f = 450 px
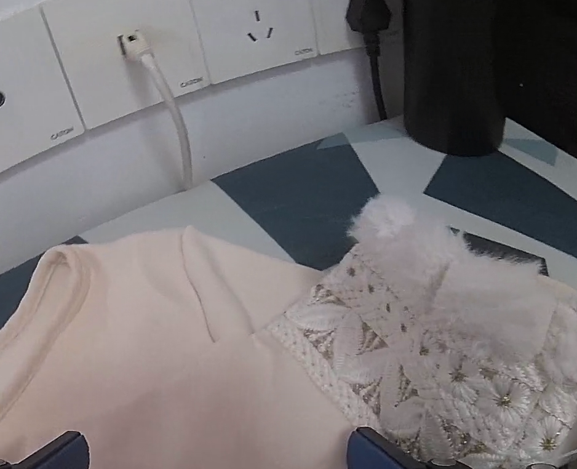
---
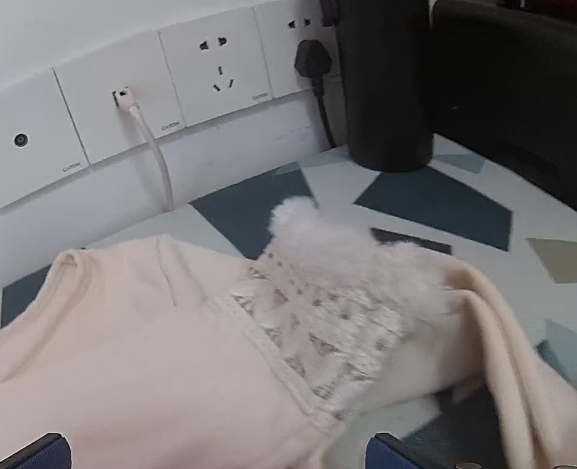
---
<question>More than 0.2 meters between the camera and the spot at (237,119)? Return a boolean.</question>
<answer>true</answer>
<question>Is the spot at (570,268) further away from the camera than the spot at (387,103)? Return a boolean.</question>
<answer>false</answer>
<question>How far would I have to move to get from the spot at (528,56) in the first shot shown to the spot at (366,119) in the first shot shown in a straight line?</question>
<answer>They're about 0.159 meters apart.</answer>
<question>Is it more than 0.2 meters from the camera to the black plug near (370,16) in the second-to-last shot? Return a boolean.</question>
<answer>true</answer>
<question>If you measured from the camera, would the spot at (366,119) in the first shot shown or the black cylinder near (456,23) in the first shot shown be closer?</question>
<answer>Looks like the black cylinder near (456,23) in the first shot shown.</answer>
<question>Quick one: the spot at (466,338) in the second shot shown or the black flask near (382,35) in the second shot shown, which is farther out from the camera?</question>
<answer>The black flask near (382,35) in the second shot shown is the more distant one.</answer>
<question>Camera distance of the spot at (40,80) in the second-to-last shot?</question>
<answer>I'd estimate 0.227 meters.</answer>
